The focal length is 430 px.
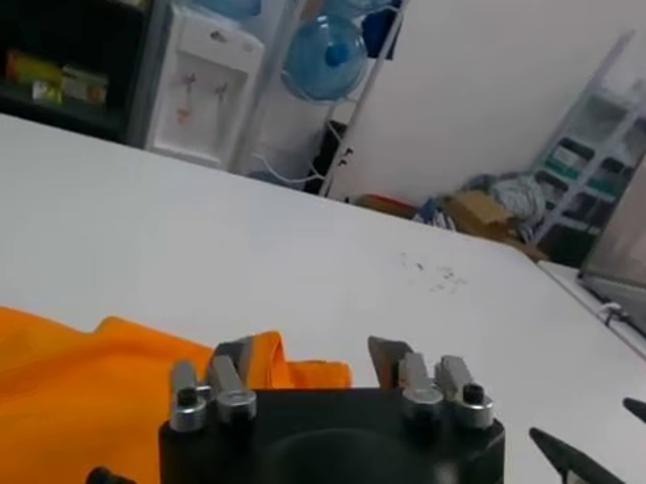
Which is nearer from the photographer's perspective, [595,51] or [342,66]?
[342,66]

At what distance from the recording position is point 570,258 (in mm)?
2719

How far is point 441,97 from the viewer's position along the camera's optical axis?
210.8 centimetres

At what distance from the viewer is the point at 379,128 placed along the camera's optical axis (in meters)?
2.10

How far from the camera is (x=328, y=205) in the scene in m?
0.66

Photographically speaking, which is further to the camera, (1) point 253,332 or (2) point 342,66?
(2) point 342,66

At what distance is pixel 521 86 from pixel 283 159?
1.26 m

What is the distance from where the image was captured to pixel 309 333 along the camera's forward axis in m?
0.39

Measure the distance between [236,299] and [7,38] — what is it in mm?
1592

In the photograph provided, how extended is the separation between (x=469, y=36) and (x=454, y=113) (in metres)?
0.35

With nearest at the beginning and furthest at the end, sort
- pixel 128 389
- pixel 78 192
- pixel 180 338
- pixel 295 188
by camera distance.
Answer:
pixel 128 389 → pixel 180 338 → pixel 78 192 → pixel 295 188

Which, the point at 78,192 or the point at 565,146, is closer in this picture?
the point at 78,192

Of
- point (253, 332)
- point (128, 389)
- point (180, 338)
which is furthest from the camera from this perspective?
point (253, 332)

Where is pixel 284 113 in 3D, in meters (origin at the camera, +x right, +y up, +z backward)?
(-0.168, 0.556, -1.875)

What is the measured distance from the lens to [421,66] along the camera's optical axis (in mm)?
1988

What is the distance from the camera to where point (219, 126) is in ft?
4.91

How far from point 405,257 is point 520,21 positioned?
1912 mm

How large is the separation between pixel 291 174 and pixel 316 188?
236 millimetres

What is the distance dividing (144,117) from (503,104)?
5.740 ft

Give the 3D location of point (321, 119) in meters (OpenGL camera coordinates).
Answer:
(-0.009, 0.550, -1.946)

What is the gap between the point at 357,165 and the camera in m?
2.17

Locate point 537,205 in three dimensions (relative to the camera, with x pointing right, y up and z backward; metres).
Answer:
(1.161, 0.196, -2.417)

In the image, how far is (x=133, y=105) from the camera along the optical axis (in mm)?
1441
